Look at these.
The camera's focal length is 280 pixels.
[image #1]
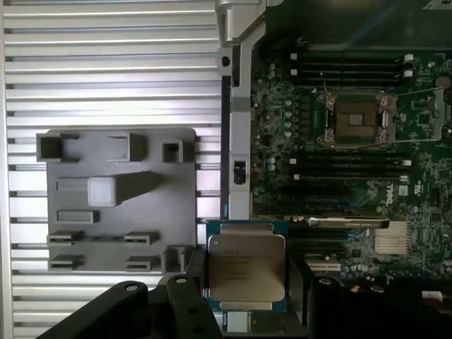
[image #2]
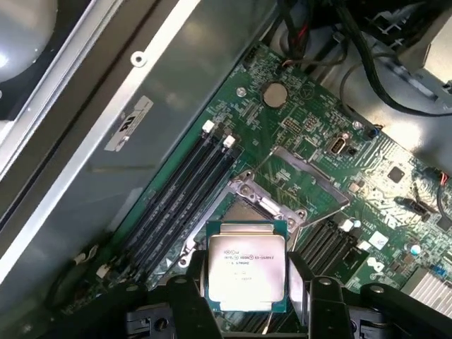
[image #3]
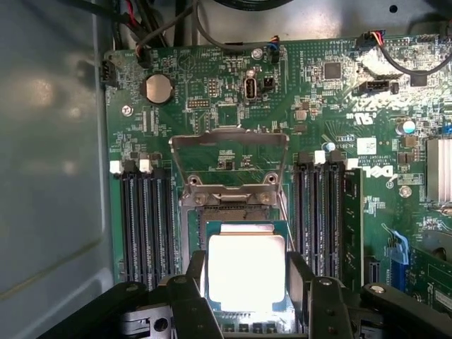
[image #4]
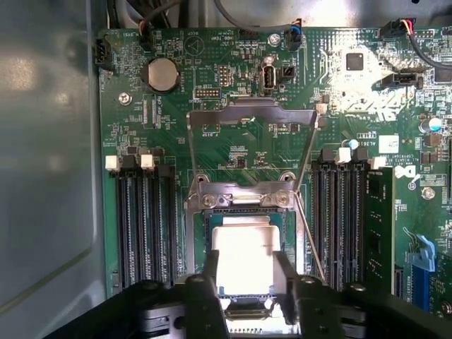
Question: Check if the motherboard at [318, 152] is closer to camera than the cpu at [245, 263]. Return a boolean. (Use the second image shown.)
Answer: false

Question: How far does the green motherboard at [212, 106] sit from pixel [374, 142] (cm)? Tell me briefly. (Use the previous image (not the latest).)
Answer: Going straight from pixel [374, 142] to the green motherboard at [212, 106] covers 11.7 cm.

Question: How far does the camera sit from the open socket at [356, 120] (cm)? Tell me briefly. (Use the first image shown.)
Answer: The camera is separated from the open socket at [356, 120] by 37.1 cm.

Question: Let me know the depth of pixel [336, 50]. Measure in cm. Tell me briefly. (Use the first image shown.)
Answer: Pixel [336, 50] is at a depth of 37.1 cm.

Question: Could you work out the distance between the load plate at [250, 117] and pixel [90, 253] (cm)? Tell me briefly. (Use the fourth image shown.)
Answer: Measured in 3D, the distance from the load plate at [250, 117] to pixel [90, 253] is 12.8 cm.

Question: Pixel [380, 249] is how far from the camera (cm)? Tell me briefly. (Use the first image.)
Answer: The depth of pixel [380, 249] is 37.4 cm.

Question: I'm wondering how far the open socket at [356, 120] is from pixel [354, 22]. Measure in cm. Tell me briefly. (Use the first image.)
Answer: Pixel [354, 22] and the open socket at [356, 120] are 12.4 cm apart.

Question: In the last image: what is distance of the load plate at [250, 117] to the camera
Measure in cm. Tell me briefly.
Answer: From where the picture was taken, the load plate at [250, 117] is about 17.7 cm away.

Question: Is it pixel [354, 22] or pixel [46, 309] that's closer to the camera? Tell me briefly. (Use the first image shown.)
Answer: Of pixel [354, 22] and pixel [46, 309], the lower depth value goes to pixel [354, 22].

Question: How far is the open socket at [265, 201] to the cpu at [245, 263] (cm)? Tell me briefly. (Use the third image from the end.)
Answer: As the crow flies, the open socket at [265, 201] to the cpu at [245, 263] is 9.5 cm.

